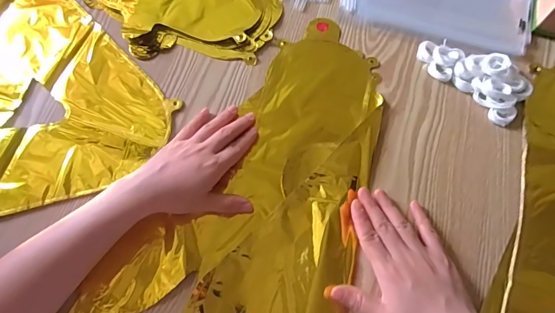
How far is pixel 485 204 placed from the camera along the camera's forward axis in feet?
1.431

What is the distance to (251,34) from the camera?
501 millimetres

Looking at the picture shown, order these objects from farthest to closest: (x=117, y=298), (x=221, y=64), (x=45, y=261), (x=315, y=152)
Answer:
(x=221, y=64)
(x=315, y=152)
(x=117, y=298)
(x=45, y=261)

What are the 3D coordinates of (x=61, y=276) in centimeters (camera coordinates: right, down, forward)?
(-19.8, 11.0, 35.0)

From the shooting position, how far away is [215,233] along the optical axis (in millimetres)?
412

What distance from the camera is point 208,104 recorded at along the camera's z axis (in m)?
0.465

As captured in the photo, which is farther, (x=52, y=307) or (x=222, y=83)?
(x=222, y=83)

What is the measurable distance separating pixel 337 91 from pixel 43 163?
353mm

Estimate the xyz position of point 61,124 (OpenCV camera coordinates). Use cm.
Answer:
(-25.9, -3.9, 44.8)

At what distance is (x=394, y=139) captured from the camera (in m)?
0.458

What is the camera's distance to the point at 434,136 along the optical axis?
46.3 cm

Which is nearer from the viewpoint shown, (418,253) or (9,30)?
(418,253)

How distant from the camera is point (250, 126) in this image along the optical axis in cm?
44.8

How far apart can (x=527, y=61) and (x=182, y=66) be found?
1.376 ft

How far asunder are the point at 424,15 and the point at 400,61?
0.085 metres

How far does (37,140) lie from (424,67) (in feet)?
1.551

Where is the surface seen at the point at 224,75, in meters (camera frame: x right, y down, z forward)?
(-0.067, -0.101, 0.482)

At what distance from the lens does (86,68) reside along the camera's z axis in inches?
18.72

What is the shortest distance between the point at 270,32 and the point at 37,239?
0.354 metres

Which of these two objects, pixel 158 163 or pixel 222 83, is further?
pixel 222 83

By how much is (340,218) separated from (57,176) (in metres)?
0.316

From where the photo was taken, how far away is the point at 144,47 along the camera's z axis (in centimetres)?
48.9

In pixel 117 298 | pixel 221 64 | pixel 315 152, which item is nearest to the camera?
pixel 117 298
